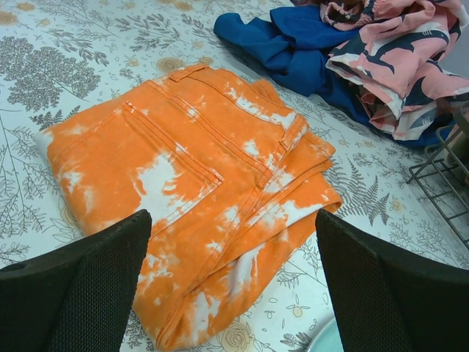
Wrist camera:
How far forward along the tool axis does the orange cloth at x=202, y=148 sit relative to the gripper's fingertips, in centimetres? 14.0 cm
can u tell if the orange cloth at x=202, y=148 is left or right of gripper left
